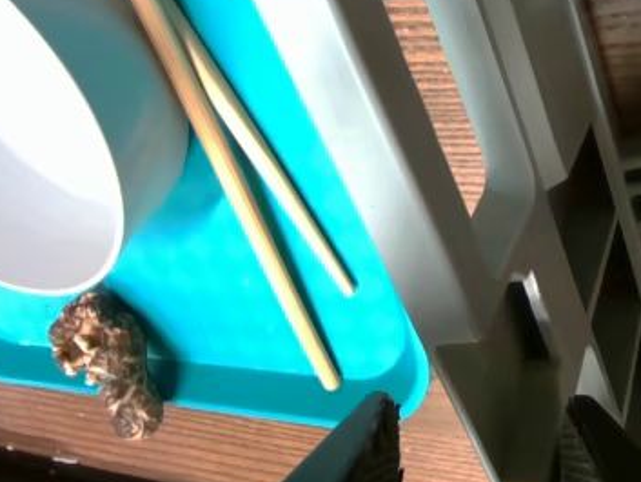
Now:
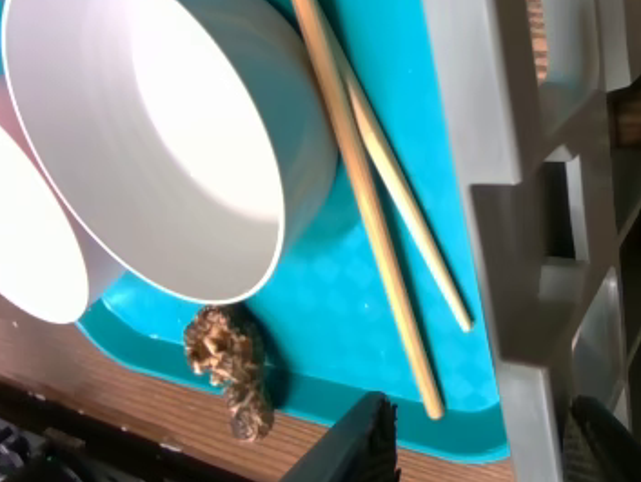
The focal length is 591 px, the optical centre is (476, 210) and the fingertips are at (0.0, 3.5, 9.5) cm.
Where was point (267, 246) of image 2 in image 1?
[107, 220]
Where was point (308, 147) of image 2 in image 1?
[148, 115]
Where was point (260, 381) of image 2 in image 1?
[142, 373]
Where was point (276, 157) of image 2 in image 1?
[101, 124]
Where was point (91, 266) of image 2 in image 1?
out of view
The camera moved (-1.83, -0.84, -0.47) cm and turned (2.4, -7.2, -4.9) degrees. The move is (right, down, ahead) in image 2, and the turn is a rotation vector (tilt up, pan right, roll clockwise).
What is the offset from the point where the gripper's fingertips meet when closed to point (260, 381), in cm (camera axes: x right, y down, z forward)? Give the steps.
Match in image 1: (142, 373)
Lens distortion: small
Corrected for the turn = (142, 373) rotated by (-2.4, 7.2, 4.9) degrees = (218, 364)
Parallax in x = 218 − 260 = -42 px
Pixels from centre = 218 − 476 = -258 px
Depth = (focal length × move right − pixels from centre × move ahead) ÷ parallax = (591 × (-1.83) − (-258) × (-0.47)) ÷ (-42) = (-1081.53 − 121.26) ÷ (-42) = -1202.79 ÷ (-42) = 28.6 cm
Right of the camera = (x − centre x) × depth ÷ focal length = (260 − 476) × 28.6 ÷ 591 = -10.5 cm
Down from the camera = (y − centre y) × depth ÷ focal length = (381 − 210) × 28.6 ÷ 591 = 8.3 cm
From the fingertips = (right, down, depth) − fingertips = (-10.5, 8.3, 28.6) − (0.0, 3.5, 9.5) = (-10.5, 4.8, 19.1) cm
Between the fingers? no
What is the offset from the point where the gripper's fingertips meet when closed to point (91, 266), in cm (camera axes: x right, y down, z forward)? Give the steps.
Match in image 1: out of view, so can't triangulate
Estimated depth ≈ 24.3 cm
Right of the camera ≈ -16.0 cm
Down from the camera ≈ 2.3 cm
From the fingertips = (right, down, depth) − fingertips = (-16.0, 2.3, 24.3) − (0.0, 3.5, 9.5) = (-16.0, -1.2, 14.8) cm
Between the fingers? no
